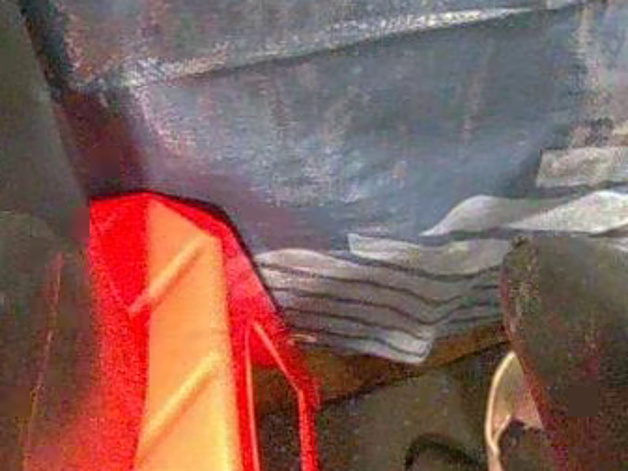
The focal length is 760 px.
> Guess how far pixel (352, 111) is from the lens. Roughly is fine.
377 mm from the camera.
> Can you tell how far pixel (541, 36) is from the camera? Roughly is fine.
Pixel (541, 36) sits about 365 mm away.
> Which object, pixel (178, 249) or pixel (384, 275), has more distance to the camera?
Pixel (384, 275) is further.
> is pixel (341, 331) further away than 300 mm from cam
Yes
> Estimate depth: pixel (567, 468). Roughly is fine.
About 92 mm from the camera.
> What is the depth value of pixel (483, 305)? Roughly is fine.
Estimated at 655 mm.
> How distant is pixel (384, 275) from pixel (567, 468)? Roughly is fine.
470 mm or so.
